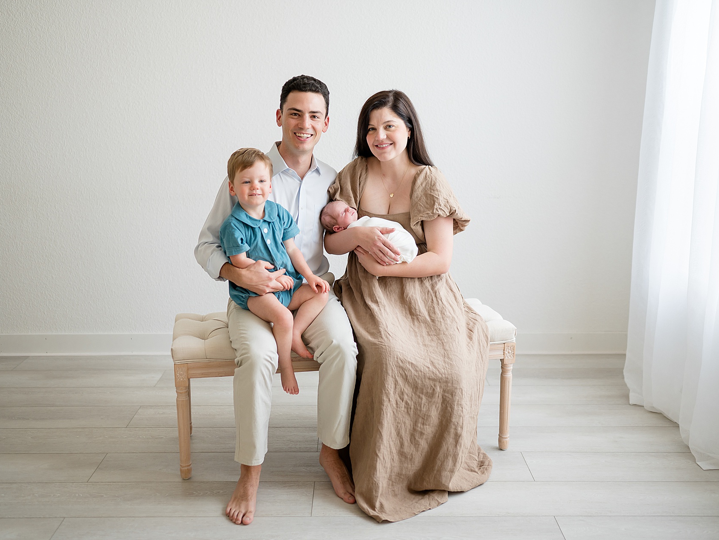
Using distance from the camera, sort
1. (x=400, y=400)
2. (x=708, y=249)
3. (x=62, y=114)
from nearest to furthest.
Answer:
(x=400, y=400)
(x=708, y=249)
(x=62, y=114)

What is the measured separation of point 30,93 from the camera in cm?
283

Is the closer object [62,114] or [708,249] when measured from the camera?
[708,249]

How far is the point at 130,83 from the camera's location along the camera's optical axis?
285 centimetres

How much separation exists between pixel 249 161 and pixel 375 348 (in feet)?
2.23

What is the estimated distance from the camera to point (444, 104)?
294cm

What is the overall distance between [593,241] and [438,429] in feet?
5.47

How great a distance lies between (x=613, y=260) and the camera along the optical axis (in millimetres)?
3116

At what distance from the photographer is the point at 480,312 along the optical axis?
2221mm

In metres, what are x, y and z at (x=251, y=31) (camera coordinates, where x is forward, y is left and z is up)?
(2.83, 0.50, 1.11)

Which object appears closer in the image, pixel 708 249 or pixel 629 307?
pixel 708 249

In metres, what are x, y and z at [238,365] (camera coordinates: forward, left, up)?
(1.84, 0.37, -0.29)

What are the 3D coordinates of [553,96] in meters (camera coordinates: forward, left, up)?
(2.94, -0.93, 0.83)

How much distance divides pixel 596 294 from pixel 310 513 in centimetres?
201

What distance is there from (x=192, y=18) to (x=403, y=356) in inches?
76.8

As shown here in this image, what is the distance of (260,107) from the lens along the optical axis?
2.90 m

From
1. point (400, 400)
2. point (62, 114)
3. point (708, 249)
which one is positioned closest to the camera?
point (400, 400)

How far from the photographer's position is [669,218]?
243 cm

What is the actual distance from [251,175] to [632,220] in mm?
2114

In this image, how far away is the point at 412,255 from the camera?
6.49 feet

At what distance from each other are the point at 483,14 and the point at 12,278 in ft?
8.63

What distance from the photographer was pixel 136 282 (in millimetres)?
3040
